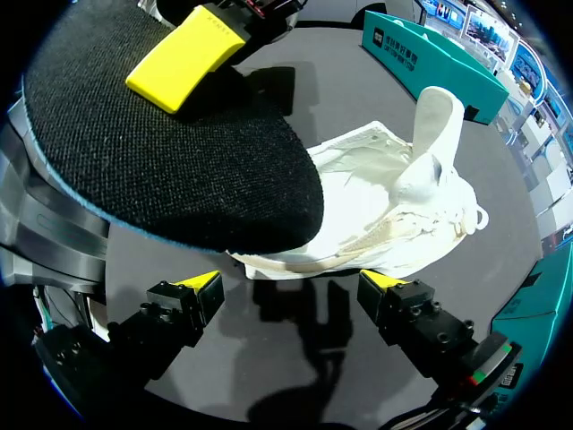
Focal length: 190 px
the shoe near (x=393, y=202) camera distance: 8.3 cm
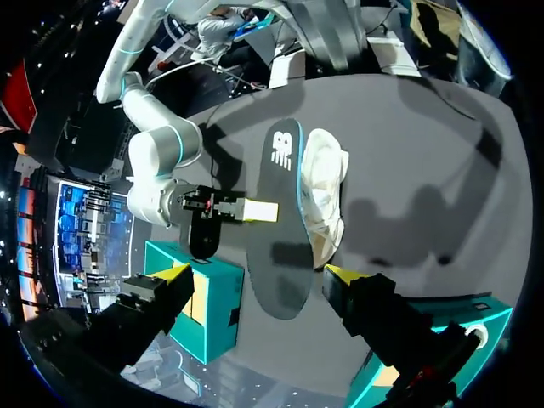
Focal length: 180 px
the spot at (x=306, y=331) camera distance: 36.7 cm
